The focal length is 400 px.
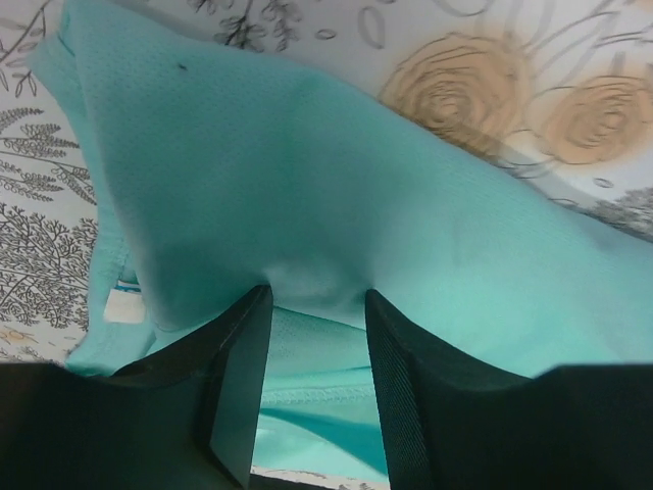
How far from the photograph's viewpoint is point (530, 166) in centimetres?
11.9

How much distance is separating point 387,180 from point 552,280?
0.242 feet

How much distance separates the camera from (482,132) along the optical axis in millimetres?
113

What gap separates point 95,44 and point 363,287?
10.9 centimetres

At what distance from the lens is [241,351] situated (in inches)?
3.75

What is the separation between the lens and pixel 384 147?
112mm

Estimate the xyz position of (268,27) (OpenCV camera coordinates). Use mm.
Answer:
(-12, -54, 97)

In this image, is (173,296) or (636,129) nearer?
(636,129)

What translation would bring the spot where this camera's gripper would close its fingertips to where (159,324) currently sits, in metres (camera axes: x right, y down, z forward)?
(-0.063, 0.012, 0.012)

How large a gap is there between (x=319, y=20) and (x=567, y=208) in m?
0.097

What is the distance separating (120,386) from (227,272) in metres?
0.104

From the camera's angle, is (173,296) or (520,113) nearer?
(520,113)

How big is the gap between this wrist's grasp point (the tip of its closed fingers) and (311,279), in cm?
0.7

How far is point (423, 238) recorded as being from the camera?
13.4 cm

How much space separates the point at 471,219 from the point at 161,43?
0.100 meters

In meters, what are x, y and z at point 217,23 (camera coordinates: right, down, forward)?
(-0.025, -0.055, 0.097)

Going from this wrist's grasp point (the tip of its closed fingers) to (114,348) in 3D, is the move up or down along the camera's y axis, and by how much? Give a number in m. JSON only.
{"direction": "down", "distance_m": 0.031}

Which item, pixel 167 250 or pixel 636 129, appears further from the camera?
pixel 167 250

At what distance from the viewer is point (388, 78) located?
10.4 centimetres

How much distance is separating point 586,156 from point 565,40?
0.036m

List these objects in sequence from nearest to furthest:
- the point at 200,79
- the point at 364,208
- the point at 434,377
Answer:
the point at 434,377 < the point at 200,79 < the point at 364,208

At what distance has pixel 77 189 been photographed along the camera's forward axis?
136mm

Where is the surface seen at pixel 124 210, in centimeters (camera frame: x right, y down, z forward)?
(-6.0, -1.2, 12.4)

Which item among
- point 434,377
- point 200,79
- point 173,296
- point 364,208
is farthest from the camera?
point 173,296

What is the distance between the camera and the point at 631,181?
12.0 cm

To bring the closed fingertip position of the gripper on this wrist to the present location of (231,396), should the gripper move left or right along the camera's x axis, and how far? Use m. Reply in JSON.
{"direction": "left", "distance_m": 0.017}

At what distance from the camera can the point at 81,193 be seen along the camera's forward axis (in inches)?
5.38
